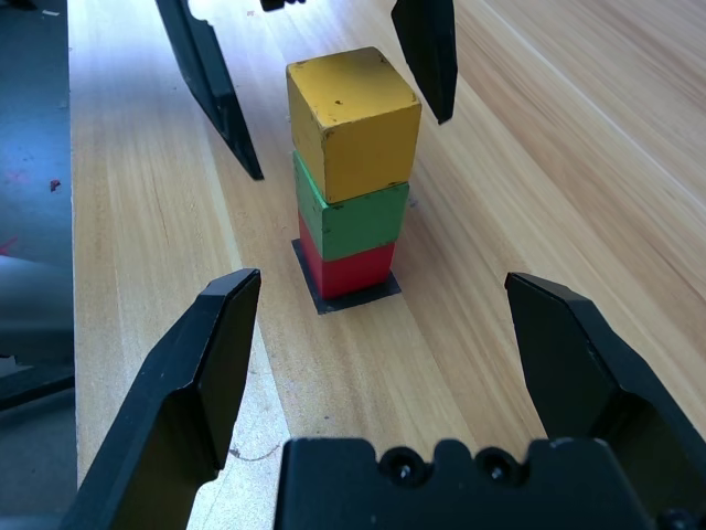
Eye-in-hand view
Which has the lower depth value, the spot at pixel 674,18 or the spot at pixel 640,138?
A: the spot at pixel 674,18 B: the spot at pixel 640,138
-> B
Find the real distance, not the image one, between the spot at pixel 638,245 and the spot at pixel 663,194.
A: 5.8 centimeters B: 8.7 centimeters C: 19.7 centimeters D: 13.1 centimeters
-> A
Give me the direct distance from the spot at pixel 674,18 to the spot at pixel 228,134.
A: 25.0 centimeters B: 51.5 centimeters
-> B
How far is the spot at pixel 640,138 from the spot at pixel 335,359?
A: 6.8 centimeters B: 11.1 centimeters C: 18.1 centimeters D: 29.5 centimeters
-> D
Distance from camera: which is greater, the spot at pixel 335,359 or the spot at pixel 638,245?
A: the spot at pixel 335,359 B: the spot at pixel 638,245
-> B
What is the range offset of the spot at pixel 116,28 behind the spot at pixel 228,134?
A: 24.5 centimeters B: 16.5 centimeters
-> A
